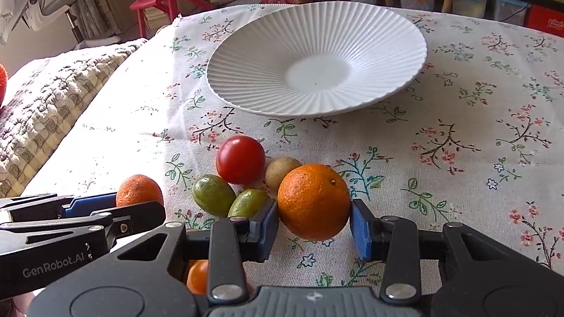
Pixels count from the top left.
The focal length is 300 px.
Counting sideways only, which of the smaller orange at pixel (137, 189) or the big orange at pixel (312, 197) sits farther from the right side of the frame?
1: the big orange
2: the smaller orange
2
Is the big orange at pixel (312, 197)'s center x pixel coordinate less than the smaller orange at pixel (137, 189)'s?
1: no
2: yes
1
